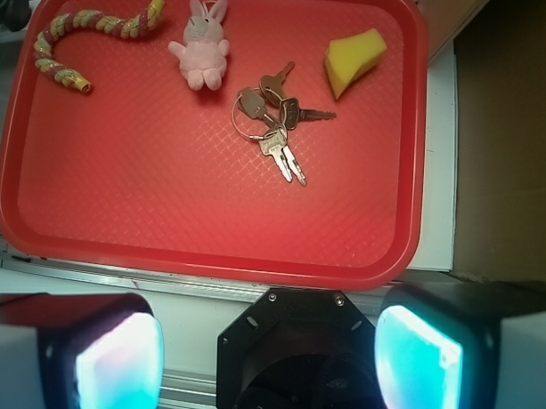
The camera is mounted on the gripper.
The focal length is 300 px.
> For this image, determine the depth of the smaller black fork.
I don't see any smaller black fork in this image.
> Guess how far the spot at [532, 88] is from the lens.
199 millimetres
